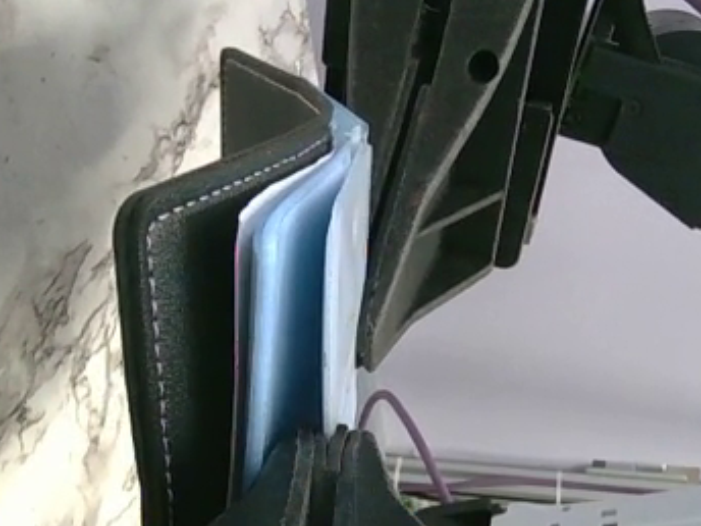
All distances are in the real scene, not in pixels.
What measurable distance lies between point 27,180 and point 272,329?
16.6cm

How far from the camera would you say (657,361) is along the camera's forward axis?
2.308 ft

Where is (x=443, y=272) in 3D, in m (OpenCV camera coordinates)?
(0.027, 0.003, 0.236)

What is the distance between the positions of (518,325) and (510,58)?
511 millimetres

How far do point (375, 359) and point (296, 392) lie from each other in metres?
0.07

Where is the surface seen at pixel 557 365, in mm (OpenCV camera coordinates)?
(192, 96, 730)

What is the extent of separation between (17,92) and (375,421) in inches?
22.85

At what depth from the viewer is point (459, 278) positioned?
0.24 metres

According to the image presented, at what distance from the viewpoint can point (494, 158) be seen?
234 mm

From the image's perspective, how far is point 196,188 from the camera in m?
0.11

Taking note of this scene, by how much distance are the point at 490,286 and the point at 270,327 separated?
23.09 inches

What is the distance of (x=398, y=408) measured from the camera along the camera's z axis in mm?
571

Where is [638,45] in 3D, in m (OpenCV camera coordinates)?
(0.101, -0.075, 0.285)

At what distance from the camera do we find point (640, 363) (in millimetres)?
709

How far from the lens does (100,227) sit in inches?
11.66

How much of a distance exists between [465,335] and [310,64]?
0.30 meters

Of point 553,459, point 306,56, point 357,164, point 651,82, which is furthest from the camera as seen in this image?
point 553,459

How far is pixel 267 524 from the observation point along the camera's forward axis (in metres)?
0.09

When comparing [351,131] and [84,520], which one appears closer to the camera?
[351,131]

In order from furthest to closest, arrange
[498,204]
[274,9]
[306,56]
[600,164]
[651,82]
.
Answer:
[600,164]
[306,56]
[274,9]
[651,82]
[498,204]

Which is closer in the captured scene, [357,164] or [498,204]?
[357,164]

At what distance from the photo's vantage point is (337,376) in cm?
14.2

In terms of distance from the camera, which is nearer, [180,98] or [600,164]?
[180,98]
